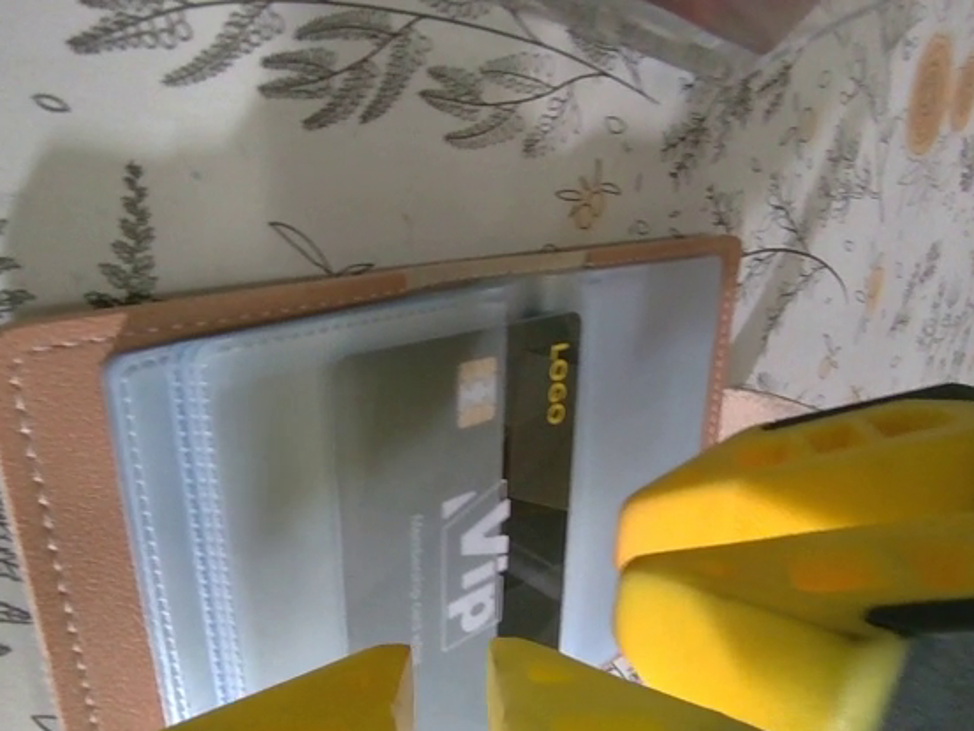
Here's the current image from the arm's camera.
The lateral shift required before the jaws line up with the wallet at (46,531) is 1.9 inches left.
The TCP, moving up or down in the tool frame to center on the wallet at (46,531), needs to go 1.0 inches up.
